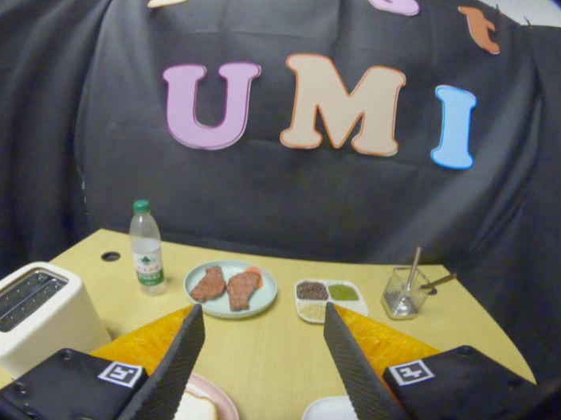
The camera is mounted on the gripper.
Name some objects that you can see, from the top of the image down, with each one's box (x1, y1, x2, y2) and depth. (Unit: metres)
colorful letter: [280, 54, 406, 156]; 0.695 m
colorful letter: [163, 62, 261, 150]; 0.713 m
colorful letter: [430, 85, 477, 169]; 0.710 m
clear plastic bottle: [129, 200, 167, 295]; 0.447 m
light blue plate: [183, 260, 277, 319]; 0.484 m
glass cup: [381, 266, 430, 320]; 0.482 m
raw steak: [190, 266, 226, 302]; 0.540 m
raw steak: [227, 271, 261, 311]; 0.538 m

